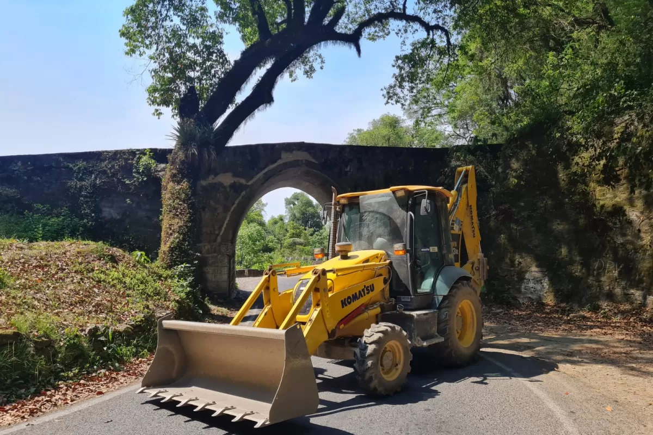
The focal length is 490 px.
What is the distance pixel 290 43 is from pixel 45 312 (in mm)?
11944

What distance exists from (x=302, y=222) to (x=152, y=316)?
201 feet

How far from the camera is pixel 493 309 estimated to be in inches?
531

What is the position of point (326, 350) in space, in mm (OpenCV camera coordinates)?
(3, 1549, 5668)

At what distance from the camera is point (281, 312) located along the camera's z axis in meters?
5.91

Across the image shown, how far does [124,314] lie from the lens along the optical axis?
8.03 meters

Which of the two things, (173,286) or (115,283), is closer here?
(115,283)

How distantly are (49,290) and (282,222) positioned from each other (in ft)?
191

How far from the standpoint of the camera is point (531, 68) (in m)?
19.0

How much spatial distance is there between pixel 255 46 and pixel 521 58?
10.3 meters

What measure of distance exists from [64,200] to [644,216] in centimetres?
1537

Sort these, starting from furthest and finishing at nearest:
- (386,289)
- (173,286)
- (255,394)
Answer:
(173,286) > (386,289) > (255,394)

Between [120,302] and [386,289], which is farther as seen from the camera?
[120,302]

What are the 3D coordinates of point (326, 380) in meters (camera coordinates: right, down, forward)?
(0.00, 2.07, 6.17)

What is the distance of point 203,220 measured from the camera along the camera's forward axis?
14773 mm

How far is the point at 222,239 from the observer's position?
15.0m

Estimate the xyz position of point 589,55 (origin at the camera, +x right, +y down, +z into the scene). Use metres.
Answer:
(7.28, -4.48, 13.47)

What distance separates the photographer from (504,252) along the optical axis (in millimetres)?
14539

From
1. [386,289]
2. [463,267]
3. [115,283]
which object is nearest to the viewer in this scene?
[386,289]

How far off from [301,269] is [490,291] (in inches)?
379

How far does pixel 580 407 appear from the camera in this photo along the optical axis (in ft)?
16.4

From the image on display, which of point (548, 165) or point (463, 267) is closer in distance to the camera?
point (463, 267)

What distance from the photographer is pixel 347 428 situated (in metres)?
4.36
